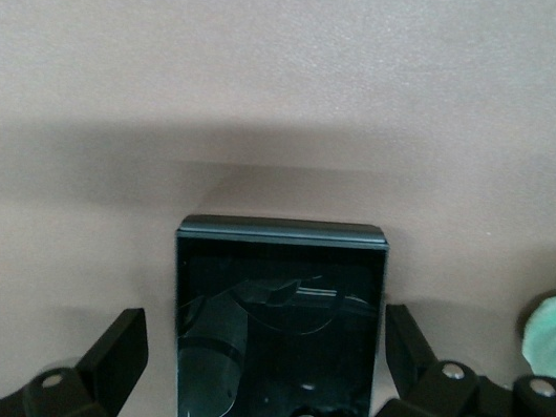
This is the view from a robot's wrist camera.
1. Report fingertip-to-black phone @ [281, 301] range. Roughly is fine.
3 cm
